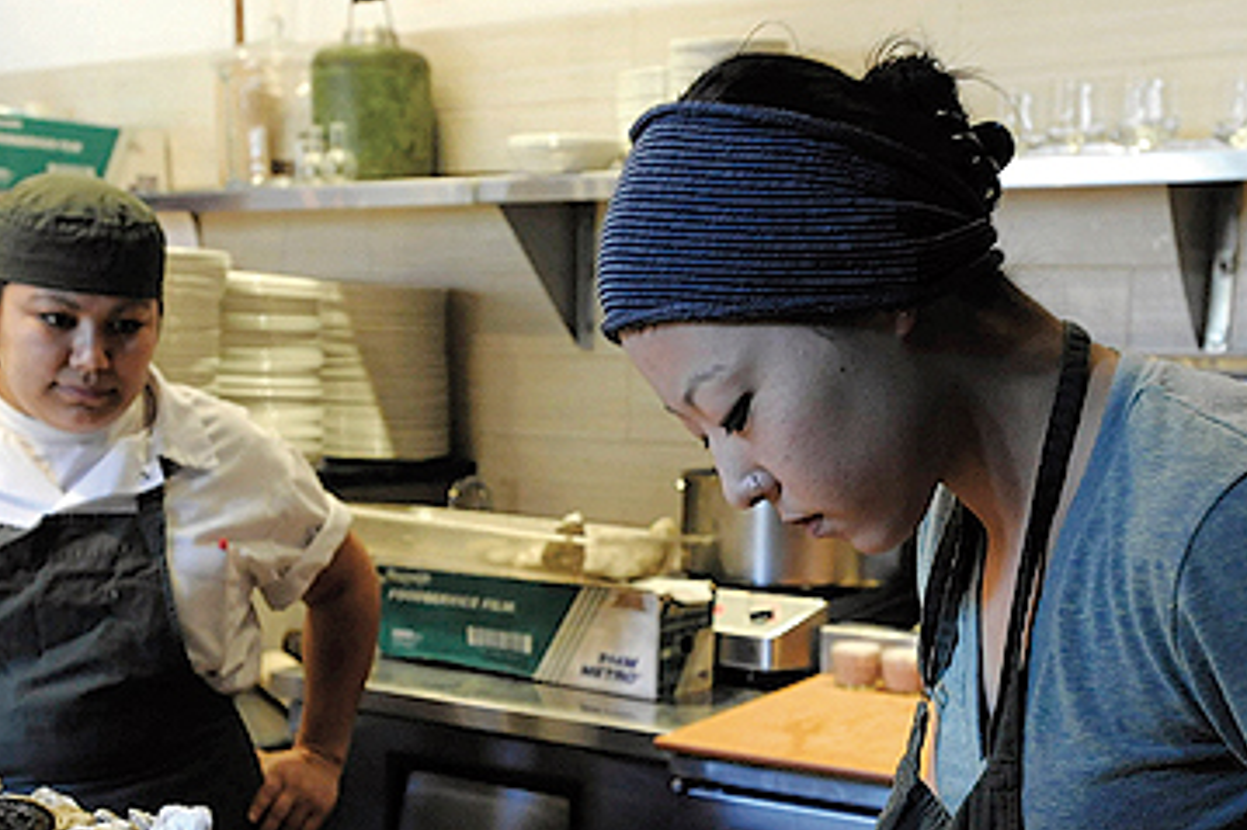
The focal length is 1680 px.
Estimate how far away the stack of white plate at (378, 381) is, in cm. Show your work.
Edges: (386, 285), (386, 460)
Real span ≈ 40.0 cm
Span in the image = 460 - 285 = 175 px
Depth = focal length * real span / span in the image = 1680 * 40.0 / 175 = 384.0 cm
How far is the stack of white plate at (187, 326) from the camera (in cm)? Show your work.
Edges: (199, 248), (184, 385)
Real span ≈ 28.1 cm
Span in the image = sqrt((199 - 184)^2 + (385 - 248)^2) = 138 px
Depth = focal length * real span / span in the image = 1680 * 28.1 / 138 = 342.1 cm
